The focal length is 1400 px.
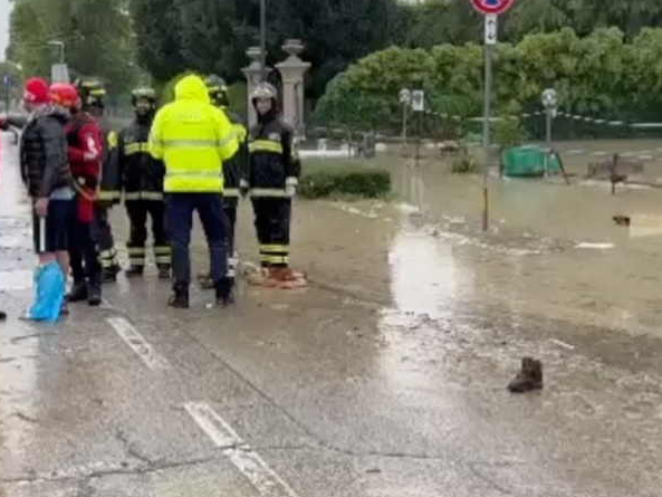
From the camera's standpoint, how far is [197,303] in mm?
11057

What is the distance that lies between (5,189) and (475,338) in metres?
14.7

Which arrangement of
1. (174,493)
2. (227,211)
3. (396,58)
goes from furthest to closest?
(396,58), (227,211), (174,493)

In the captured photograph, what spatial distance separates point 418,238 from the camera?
16.0 m

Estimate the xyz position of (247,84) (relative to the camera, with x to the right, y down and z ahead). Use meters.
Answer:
(-2.65, -5.19, 44.38)

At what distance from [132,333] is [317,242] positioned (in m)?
5.88

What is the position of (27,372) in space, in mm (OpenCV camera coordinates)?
(-1837, 749, 8410)

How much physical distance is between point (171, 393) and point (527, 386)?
2.04m

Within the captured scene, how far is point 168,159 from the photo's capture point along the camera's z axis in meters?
10.8

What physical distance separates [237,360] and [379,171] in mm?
12625

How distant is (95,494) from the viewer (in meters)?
5.96

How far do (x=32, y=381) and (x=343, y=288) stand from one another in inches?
172

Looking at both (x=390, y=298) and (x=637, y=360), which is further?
(x=390, y=298)

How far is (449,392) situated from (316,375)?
87 centimetres

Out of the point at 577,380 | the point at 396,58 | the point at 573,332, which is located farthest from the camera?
the point at 396,58

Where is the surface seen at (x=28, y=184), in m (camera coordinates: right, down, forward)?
(-2.23, -0.47, 10.27)

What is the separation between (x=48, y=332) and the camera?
9.73 metres

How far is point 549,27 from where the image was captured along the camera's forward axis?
48.0 m

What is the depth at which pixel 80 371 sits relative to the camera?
845cm

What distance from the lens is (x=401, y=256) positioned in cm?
1435

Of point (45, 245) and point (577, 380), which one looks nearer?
point (577, 380)

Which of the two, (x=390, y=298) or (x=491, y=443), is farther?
(x=390, y=298)

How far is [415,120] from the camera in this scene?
1511 inches
